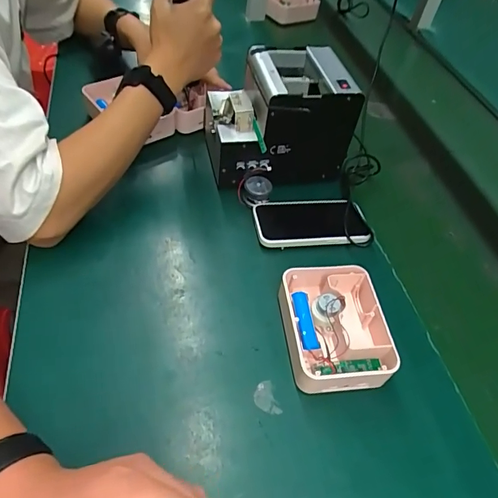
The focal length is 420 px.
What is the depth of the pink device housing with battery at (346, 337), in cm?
44.9
